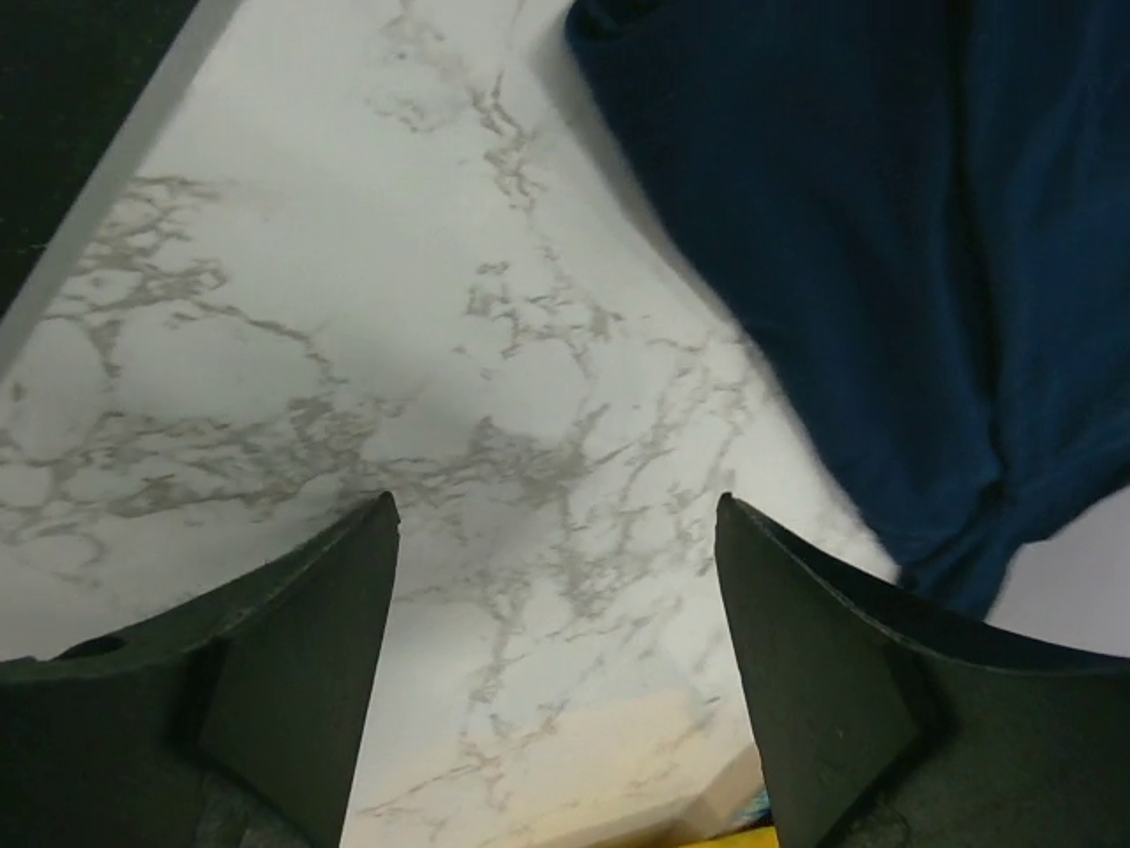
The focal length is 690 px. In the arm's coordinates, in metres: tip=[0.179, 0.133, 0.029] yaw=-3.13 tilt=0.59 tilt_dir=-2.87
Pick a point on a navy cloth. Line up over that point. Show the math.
Navy cloth: pixel (892, 177)
Where the gripper would land: (496, 455)
Error right in the image ≈ 0.110 m
Error up in the image ≈ 0.048 m
Image right, in the arm's axes = (cos(yaw), sin(yaw)) = (cos(-3.13), sin(-3.13)) = (-1.000, -0.012)
Image up, in the arm's axes = (-sin(yaw), cos(yaw)) = (0.012, -1.000)
Move = error right × image right + error up × image up = 0.110 × (-1.000, -0.012) + 0.048 × (0.012, -1.000) = (-0.109, -0.049) m
Goal = tip + move = (0.179, 0.133) + (-0.109, -0.049) = (0.070, 0.084) m
Length of the move = √((-0.109)² + (-0.049)²) = 0.120 m
Lined up before the move (within 0.02 m)? 0.120 ≥ 0.02, so no
